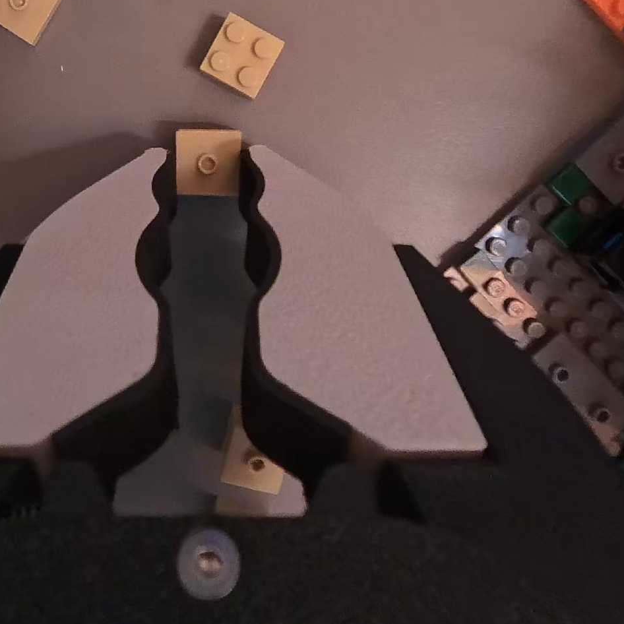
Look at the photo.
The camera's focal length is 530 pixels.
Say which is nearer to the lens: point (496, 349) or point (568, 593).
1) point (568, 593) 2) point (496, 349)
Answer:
1
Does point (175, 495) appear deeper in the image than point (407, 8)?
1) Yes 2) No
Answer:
1
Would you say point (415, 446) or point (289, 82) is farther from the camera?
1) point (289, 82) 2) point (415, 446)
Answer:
1
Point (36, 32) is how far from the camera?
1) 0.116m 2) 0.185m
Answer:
1
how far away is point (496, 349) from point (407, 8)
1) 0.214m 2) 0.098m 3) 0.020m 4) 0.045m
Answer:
2
